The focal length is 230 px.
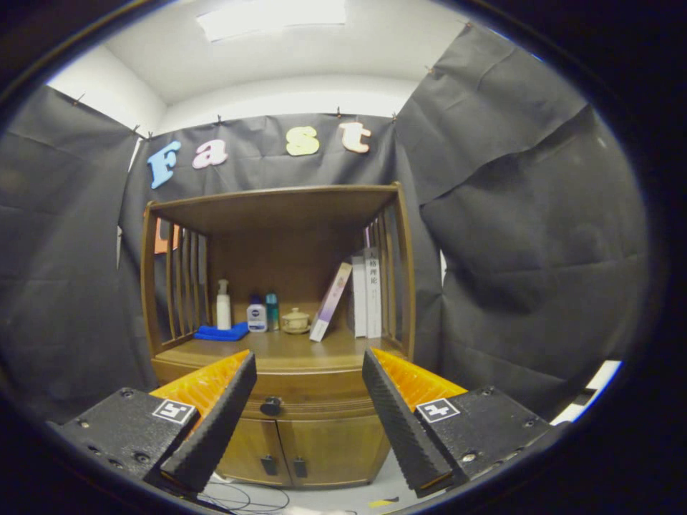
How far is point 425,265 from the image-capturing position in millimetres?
1086

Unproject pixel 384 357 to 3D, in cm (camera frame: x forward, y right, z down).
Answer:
(13.4, 2.9, 7.4)

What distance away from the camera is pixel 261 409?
31.3 centimetres

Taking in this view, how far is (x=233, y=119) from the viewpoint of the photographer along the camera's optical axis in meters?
1.13

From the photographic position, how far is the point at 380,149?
1.18 meters

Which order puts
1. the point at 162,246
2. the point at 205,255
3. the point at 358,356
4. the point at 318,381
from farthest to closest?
the point at 162,246
the point at 205,255
the point at 358,356
the point at 318,381

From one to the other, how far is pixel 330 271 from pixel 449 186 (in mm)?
686

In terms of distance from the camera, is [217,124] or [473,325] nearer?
[473,325]

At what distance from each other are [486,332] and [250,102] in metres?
2.15

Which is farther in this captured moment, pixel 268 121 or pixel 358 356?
pixel 268 121

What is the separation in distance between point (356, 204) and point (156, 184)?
1266 mm

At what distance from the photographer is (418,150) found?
3.451 ft

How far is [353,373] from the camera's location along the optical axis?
0.38m

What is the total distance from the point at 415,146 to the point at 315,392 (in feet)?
4.24

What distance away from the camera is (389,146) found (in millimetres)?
1184

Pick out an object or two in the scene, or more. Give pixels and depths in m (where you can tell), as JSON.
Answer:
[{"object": "tabletop", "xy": [276, 350], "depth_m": 0.486}, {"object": "drawer", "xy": [305, 397], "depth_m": 0.357}, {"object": "blue cloth", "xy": [222, 332], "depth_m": 0.547}, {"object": "small pot", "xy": [295, 320], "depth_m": 0.646}, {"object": "wooden cabinet", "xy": [305, 443]}]

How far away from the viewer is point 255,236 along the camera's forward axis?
729mm

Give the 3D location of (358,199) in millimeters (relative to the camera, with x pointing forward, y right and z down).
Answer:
(484, 36, -142)
